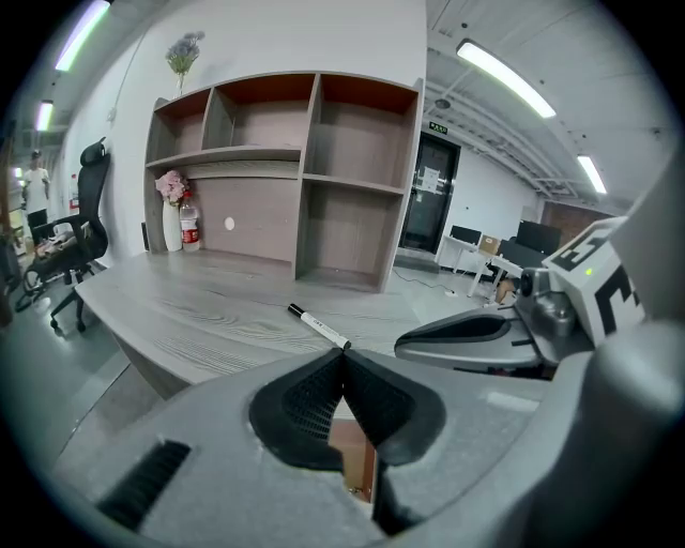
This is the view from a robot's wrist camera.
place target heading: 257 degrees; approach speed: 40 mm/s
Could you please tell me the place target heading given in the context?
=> 257 degrees
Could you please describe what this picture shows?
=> A wide-angle view from a gripper shows a grey wooden desk with a shelf unit, a marker, flowers and a bottle, with office chairs and other desks in the room around it.
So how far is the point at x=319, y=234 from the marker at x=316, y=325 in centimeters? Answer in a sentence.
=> Measured point to point, the point at x=319, y=234 and the marker at x=316, y=325 are 32.7 centimetres apart.
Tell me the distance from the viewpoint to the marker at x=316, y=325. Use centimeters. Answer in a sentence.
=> From where the picture was taken, the marker at x=316, y=325 is about 27.6 centimetres away.
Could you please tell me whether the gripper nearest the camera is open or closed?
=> Closed, with fingertips touching.
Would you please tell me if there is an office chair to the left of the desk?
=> Yes, there is a black office chair to the left of the desk.
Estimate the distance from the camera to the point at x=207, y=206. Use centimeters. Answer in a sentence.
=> The point at x=207, y=206 lies at roughly 47.7 centimetres from the camera.
